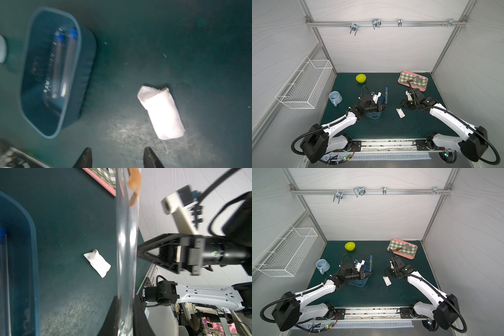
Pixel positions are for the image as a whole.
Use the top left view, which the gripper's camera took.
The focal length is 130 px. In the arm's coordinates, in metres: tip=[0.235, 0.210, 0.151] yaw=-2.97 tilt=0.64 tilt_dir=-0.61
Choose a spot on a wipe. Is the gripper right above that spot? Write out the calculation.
Wipe: at (161, 112)
Where the gripper would land: (156, 114)
Error right in the picture ≈ 0.008 m
Error up in the picture ≈ 0.004 m
Picture right, in the arm's axes = (cos(yaw), sin(yaw)) = (cos(-2.97), sin(-2.97)) = (-0.985, -0.171)
Picture up, in the arm's axes = (-sin(yaw), cos(yaw)) = (0.171, -0.985)
Move = error right × picture right + error up × picture up = 0.008 × (-0.985, -0.171) + 0.004 × (0.171, -0.985) = (-0.007, -0.005) m
Target = tip + move = (0.235, 0.210) + (-0.007, -0.005) = (0.228, 0.205) m
Length of the move = √((-0.007)² + (-0.005)²) = 0.009 m
Lined up (within 0.02 m)? 0.009 < 0.02, so yes
